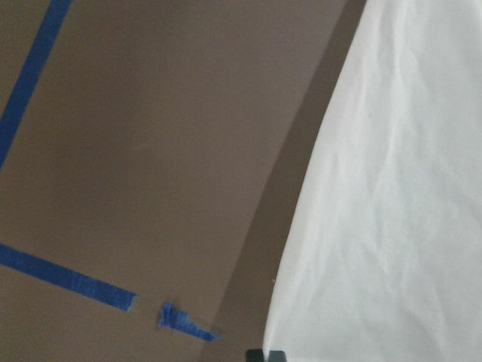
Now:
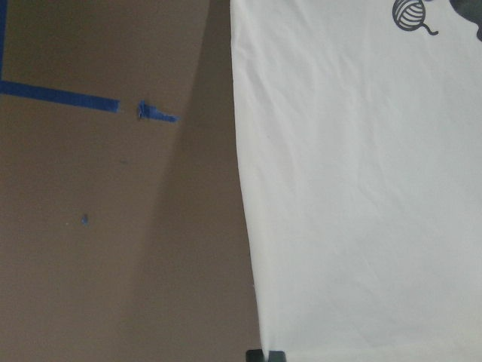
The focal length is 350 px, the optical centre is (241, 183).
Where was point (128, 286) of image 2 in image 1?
out of view
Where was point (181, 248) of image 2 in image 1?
out of view
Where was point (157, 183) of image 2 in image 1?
out of view
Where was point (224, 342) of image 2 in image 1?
out of view
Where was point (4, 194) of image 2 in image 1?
out of view
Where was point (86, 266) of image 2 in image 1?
out of view
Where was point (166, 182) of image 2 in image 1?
out of view
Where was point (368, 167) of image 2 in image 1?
out of view
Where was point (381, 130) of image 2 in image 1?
out of view
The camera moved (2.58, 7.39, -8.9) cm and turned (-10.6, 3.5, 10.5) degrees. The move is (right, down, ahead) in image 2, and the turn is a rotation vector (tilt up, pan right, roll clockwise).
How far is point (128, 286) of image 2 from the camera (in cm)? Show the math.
Same point in image 1: out of view, so can't triangulate
Depth: about 28.4 cm
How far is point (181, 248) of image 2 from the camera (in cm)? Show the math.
Same point in image 1: out of view, so can't triangulate
Depth: about 28.6 cm
